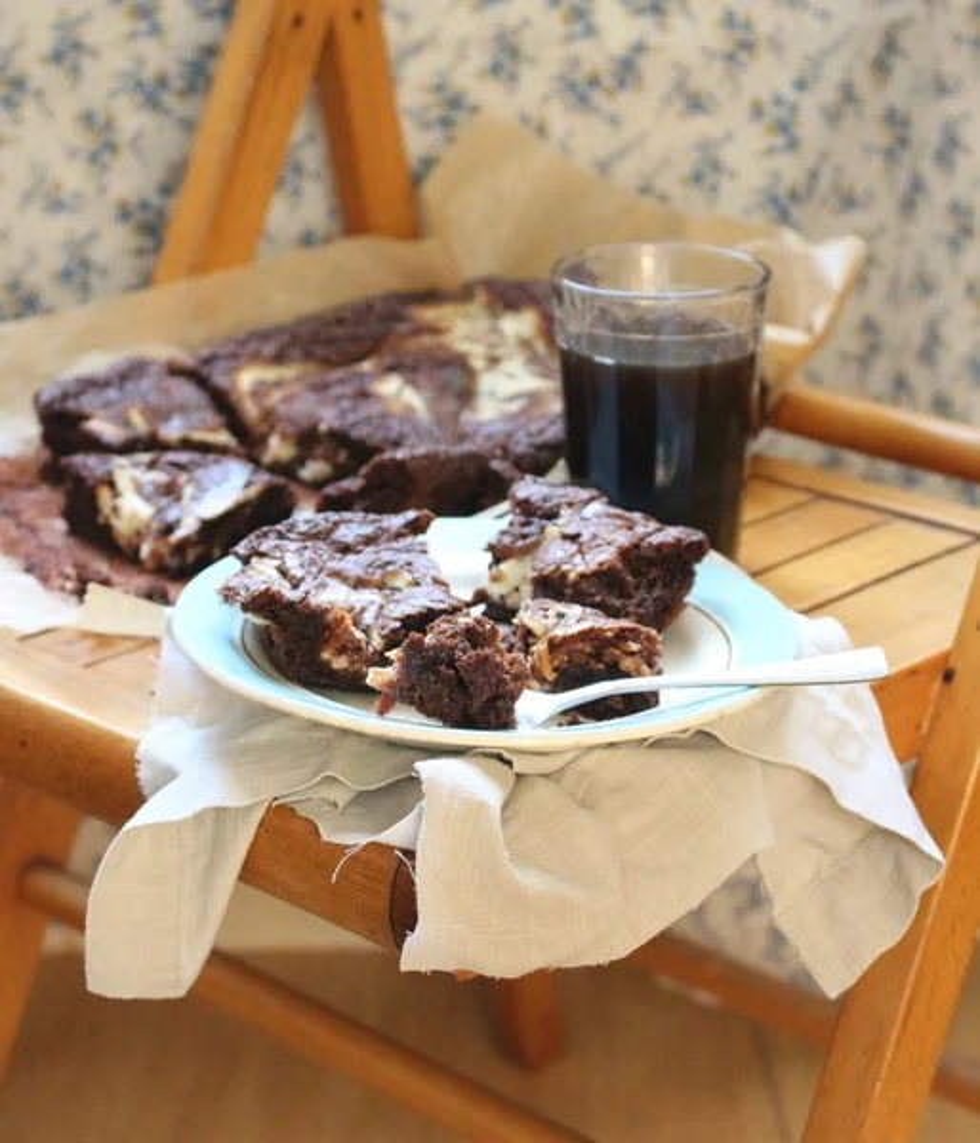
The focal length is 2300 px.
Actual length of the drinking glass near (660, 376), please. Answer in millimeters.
The maximum extent of the drinking glass near (660, 376) is roughly 112mm.
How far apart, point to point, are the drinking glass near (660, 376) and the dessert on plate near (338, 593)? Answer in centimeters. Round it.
The distance of the drinking glass near (660, 376) from the dessert on plate near (338, 593) is about 17cm.
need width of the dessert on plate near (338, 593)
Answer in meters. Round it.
The real width of the dessert on plate near (338, 593) is roughly 0.07m.
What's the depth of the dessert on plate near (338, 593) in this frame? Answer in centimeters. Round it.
The dessert on plate near (338, 593) sits 71cm from the camera.
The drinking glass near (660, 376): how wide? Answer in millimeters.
The true width of the drinking glass near (660, 376) is 69mm.
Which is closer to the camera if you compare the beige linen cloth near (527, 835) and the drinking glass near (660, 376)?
Of the beige linen cloth near (527, 835) and the drinking glass near (660, 376), the camera is closer to the beige linen cloth.
